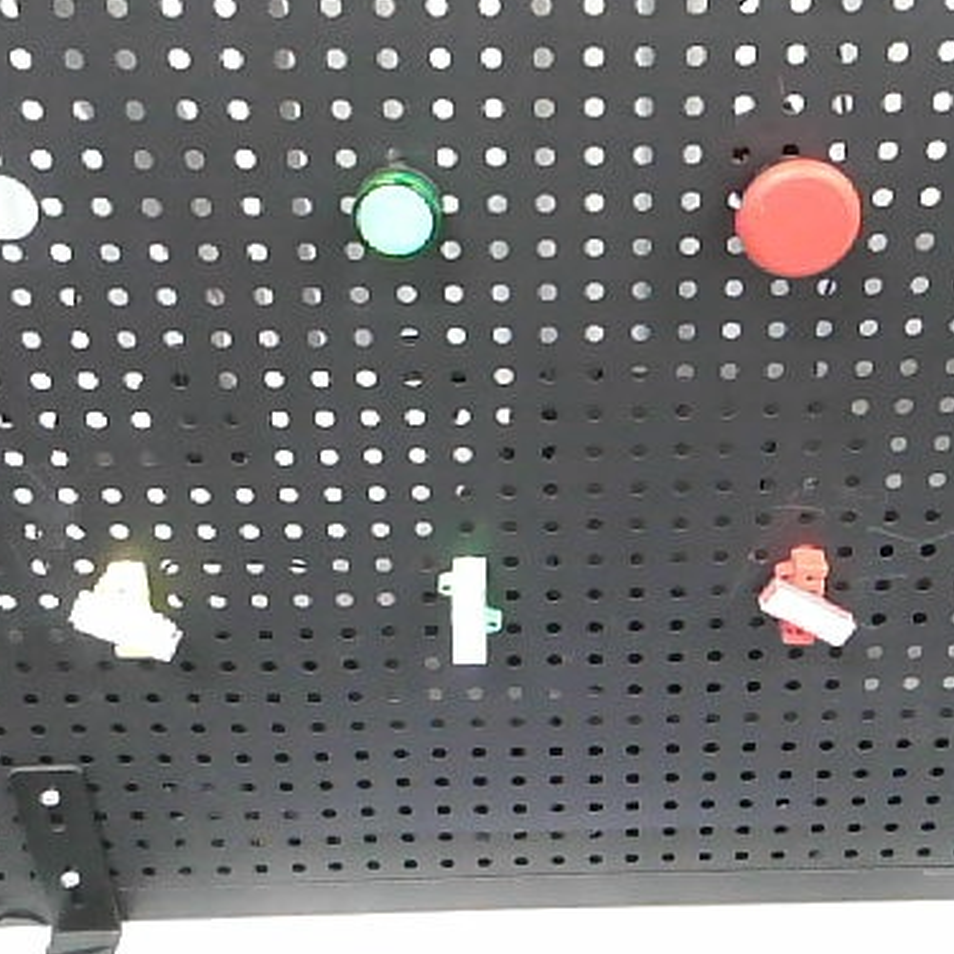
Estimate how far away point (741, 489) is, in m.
0.458
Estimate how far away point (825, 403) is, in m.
0.443
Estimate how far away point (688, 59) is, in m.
0.388
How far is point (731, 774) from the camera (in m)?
0.521
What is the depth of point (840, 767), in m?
0.522
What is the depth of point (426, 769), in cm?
51.7
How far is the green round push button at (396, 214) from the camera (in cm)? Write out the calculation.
Edges: (365, 182), (428, 245)
Real span ≈ 2.8 cm
Apparent span = √((428 - 365)² + (245 - 182)²) = 89 px
Focal length ≈ 1250 px
Distance from the camera = focal length × real span / apparent span = 1250 × 2.8 / 89 = 39.3 cm
